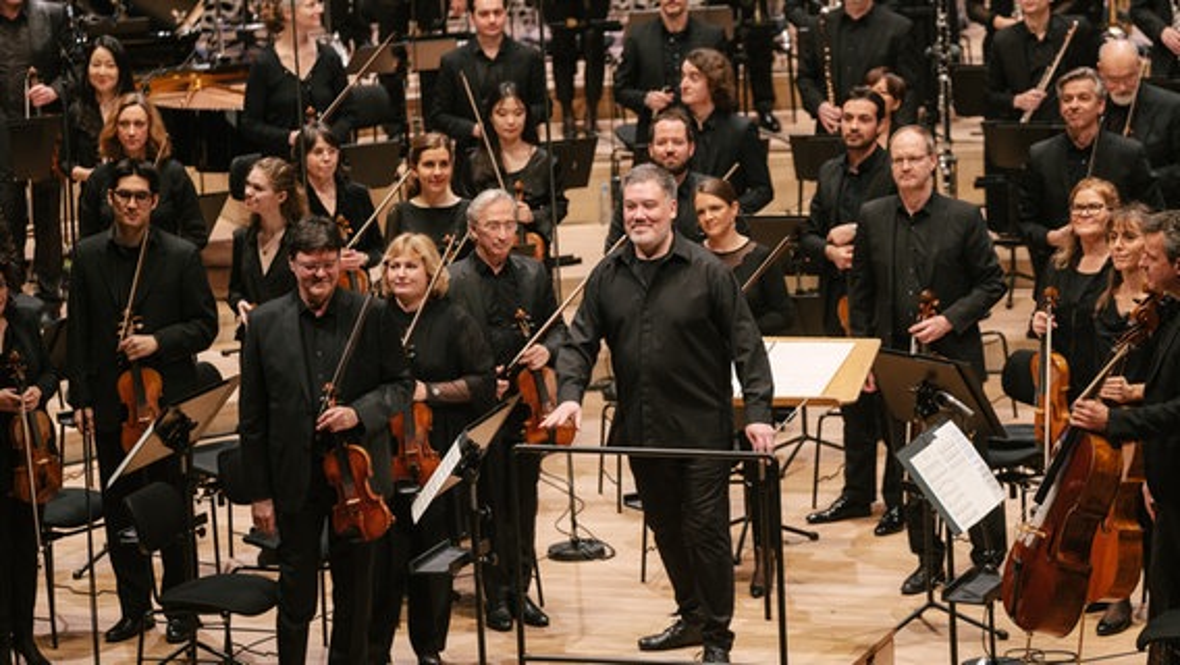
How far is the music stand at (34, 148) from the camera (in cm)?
1782.8
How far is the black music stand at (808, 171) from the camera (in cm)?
1801.6
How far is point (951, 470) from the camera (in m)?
11.211
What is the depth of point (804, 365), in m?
13.836
